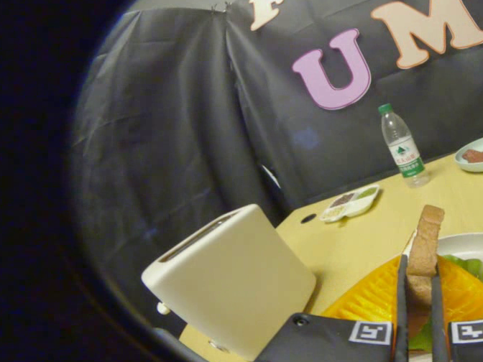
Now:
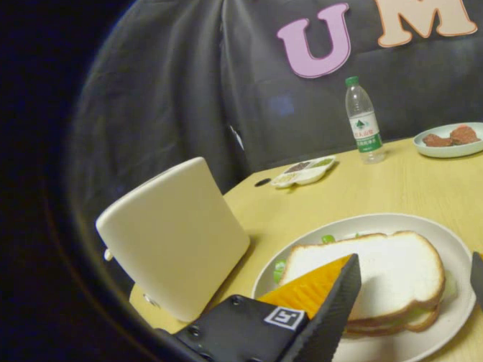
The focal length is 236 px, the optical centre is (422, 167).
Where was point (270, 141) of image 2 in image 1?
[306, 176]
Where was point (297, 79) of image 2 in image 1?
[323, 111]
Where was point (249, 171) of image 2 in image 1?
[290, 208]
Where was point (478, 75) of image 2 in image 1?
out of view
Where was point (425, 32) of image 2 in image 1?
[440, 48]
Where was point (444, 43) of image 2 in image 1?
[460, 56]
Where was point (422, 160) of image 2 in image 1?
[468, 176]
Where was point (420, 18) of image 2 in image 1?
[432, 34]
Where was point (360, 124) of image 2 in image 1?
[401, 150]
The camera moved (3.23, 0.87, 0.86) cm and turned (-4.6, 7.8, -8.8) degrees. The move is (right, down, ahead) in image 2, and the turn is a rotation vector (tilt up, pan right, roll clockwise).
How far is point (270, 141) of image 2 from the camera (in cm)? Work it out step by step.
Same point in image 1: (306, 176)
Lens distortion: too large to triangulate
Estimated depth ≈ 84.9 cm
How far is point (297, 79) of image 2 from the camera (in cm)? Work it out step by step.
Same point in image 1: (323, 111)
Lens distortion: too large to triangulate
Estimated depth ≈ 79.1 cm
